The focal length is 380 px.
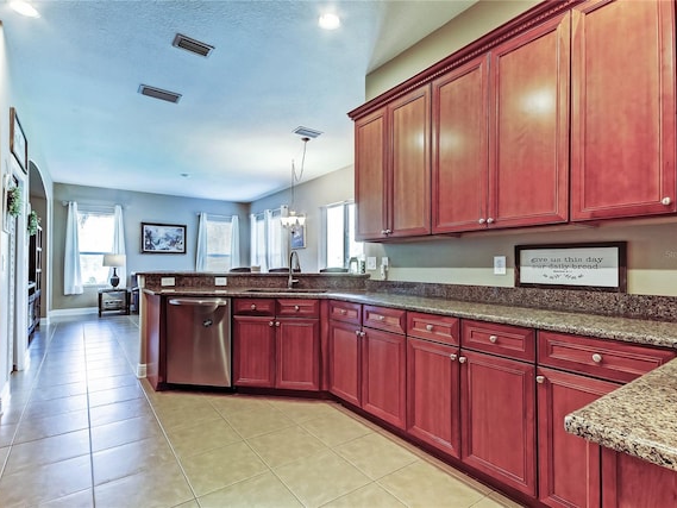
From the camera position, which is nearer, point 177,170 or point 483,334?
point 483,334

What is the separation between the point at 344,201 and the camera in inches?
263

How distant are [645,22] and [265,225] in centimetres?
783

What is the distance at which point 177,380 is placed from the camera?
322 centimetres

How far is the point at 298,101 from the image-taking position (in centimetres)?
388

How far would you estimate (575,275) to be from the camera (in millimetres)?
2048

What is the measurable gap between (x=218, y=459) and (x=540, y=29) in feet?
9.54

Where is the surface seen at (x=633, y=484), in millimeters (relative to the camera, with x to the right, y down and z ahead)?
(498, 391, 652)

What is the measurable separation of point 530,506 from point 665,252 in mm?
1317

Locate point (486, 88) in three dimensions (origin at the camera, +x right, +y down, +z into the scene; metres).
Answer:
(0.86, -0.97, 2.23)

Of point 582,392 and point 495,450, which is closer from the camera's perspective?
point 582,392

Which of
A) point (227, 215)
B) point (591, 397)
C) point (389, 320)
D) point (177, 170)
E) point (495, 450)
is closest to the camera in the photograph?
point (591, 397)

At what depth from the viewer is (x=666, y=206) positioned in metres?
1.57

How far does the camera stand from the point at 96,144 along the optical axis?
5.10 metres

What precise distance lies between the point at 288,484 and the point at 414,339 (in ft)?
3.40

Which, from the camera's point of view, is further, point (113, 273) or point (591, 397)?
point (113, 273)

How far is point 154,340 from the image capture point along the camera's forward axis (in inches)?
133

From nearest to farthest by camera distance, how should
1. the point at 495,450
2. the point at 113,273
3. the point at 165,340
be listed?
the point at 495,450
the point at 165,340
the point at 113,273

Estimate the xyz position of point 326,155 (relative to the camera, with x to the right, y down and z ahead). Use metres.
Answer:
(-0.19, -1.53, 5.81)

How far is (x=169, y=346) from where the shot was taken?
324 centimetres

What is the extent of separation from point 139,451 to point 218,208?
7858mm

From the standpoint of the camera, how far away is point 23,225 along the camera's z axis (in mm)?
3872

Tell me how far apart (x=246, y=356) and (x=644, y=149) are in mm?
2862
